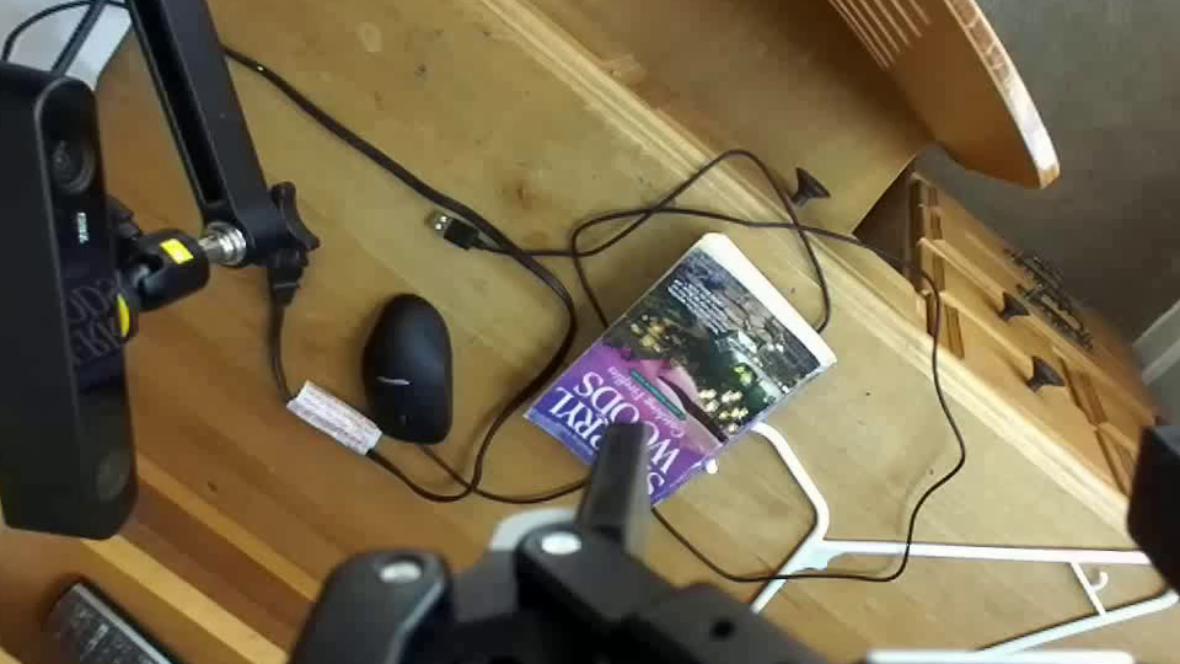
How much is the width of the black mouse?
Options: 2.2 in | 0.6 in | 1.2 in | 0.3 in
Answer: 2.2 in
Along the viewing direction, how far away is the purple paperback book?
Options: 32.1 in | 20.1 in
Answer: 20.1 in
How long is the black mouse from one end to the other?
Options: 10.9 in | 5.4 in | 7.7 in | 3.8 in
Answer: 3.8 in
So how far away from us is the black mouse in this picture?
Options: 40.4 in | 21.5 in
Answer: 21.5 in
